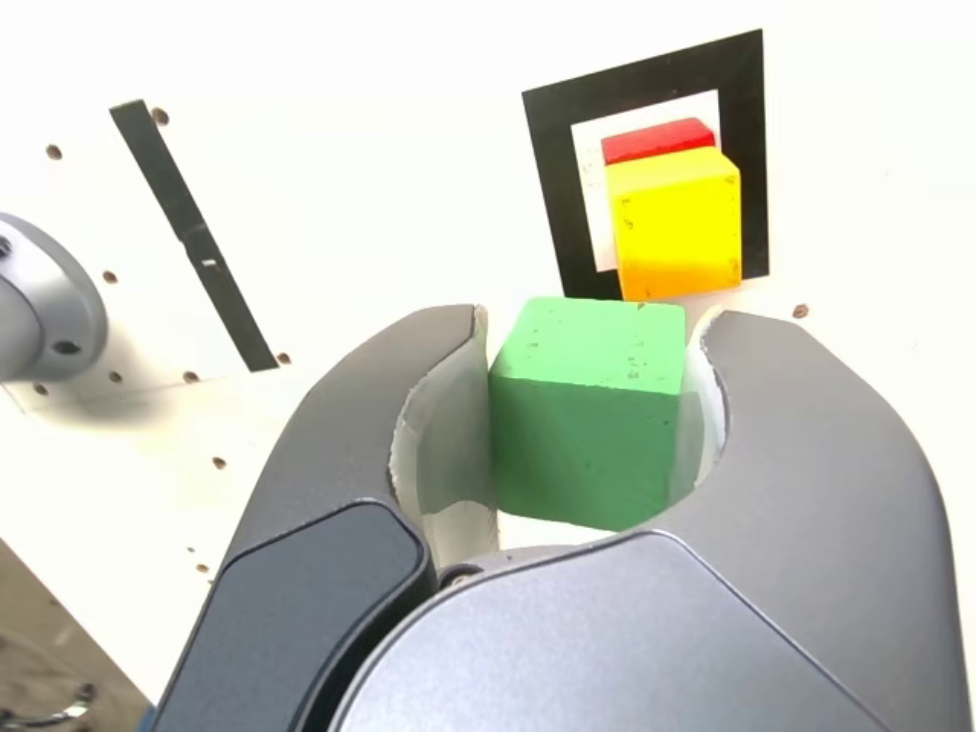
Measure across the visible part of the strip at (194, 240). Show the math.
Physical size ≈ 14.8 cm
Endpoints: (126, 104), (260, 370)
Size in pixels = √((260 − 126)² + (370 − 104)²) = 298 px
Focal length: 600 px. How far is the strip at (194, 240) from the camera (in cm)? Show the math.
Distance = focal length × physical size ÷ size in pixels = 600 × 14.8 ÷ 298 = 29.8 cm
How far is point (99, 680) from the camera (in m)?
2.014
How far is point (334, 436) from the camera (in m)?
0.085
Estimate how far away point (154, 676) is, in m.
0.549
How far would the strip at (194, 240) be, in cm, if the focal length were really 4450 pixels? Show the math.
Distance = focal length × physical size ÷ size in pixels = 4450 × 14.8 ÷ 298 = 221.0 cm
